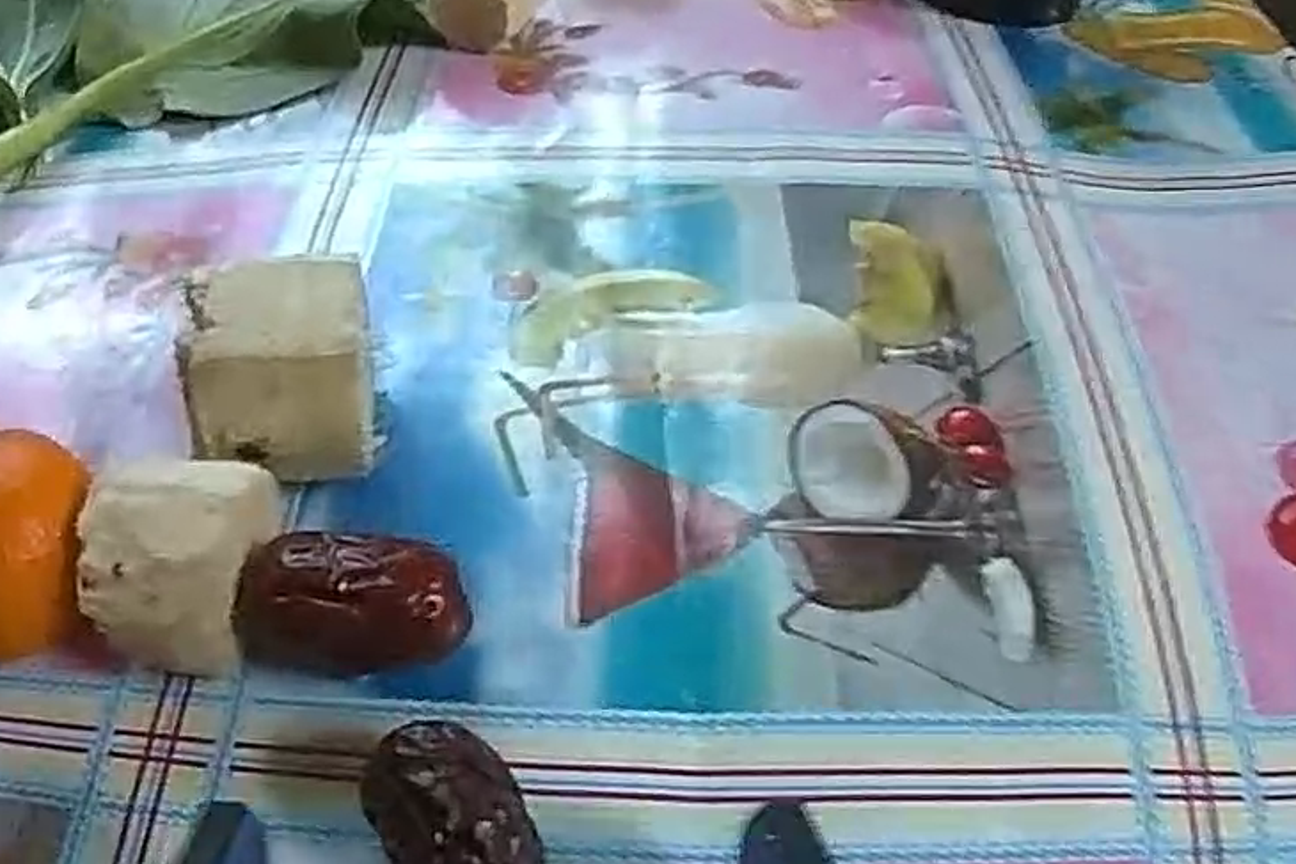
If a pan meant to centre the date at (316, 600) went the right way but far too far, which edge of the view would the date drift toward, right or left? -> right
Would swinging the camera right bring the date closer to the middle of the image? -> no
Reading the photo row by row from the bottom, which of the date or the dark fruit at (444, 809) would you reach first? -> the dark fruit
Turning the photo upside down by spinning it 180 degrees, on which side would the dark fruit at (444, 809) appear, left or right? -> right
